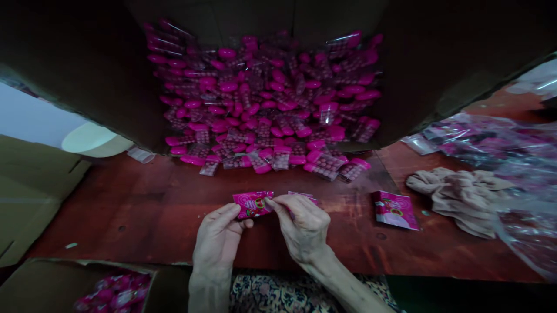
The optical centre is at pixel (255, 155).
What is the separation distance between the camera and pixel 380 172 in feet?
0.974

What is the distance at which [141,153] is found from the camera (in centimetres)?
38.1

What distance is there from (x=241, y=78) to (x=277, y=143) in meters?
0.221

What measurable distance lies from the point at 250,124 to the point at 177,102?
0.191 metres

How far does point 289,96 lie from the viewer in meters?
0.329

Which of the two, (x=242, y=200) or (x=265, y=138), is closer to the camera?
(x=242, y=200)

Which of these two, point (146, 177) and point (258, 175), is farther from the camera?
point (146, 177)

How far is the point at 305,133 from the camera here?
12.84 inches

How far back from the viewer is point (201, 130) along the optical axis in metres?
0.367

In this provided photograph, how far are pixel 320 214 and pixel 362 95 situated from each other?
33.2 centimetres

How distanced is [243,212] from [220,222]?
3.9 cm

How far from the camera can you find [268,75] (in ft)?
1.100

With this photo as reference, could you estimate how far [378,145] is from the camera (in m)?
0.310

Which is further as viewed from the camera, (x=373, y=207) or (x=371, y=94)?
(x=371, y=94)

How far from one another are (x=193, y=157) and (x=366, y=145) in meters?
0.416

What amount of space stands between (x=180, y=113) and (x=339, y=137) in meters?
0.376

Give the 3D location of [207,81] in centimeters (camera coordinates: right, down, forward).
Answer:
(-10.8, -22.0, 30.8)

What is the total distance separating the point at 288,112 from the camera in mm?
363

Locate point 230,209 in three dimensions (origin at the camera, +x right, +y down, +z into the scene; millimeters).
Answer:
(-40, 114, 219)

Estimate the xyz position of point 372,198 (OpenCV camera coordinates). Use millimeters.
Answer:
(228, 112, 267)

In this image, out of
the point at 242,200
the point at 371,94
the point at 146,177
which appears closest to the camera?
the point at 242,200

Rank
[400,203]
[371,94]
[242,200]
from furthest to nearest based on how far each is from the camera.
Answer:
[371,94], [400,203], [242,200]

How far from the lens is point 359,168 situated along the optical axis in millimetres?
294
